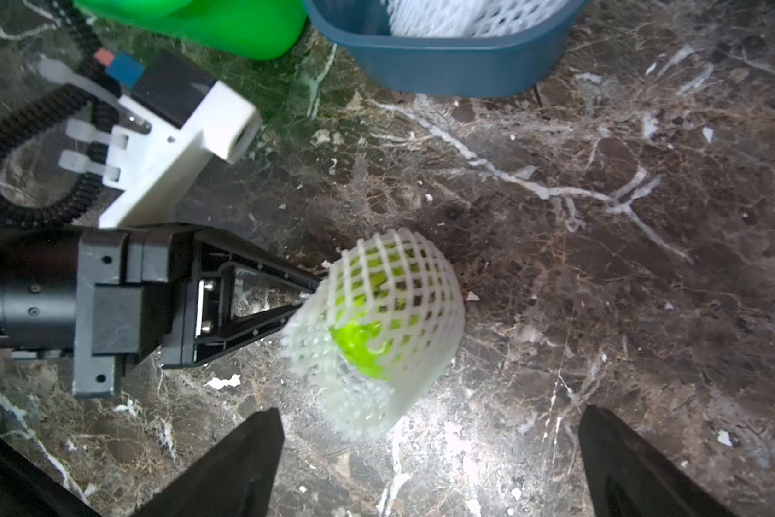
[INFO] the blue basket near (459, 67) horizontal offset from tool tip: right: 0.7 in
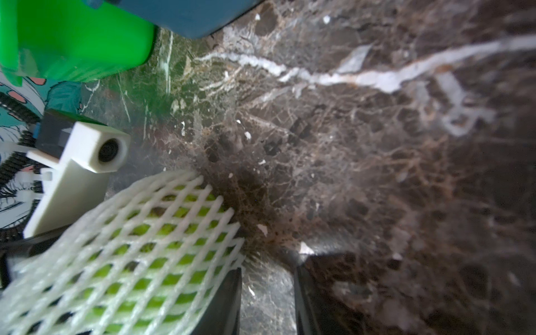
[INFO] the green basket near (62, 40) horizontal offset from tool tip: left: 6.5 in
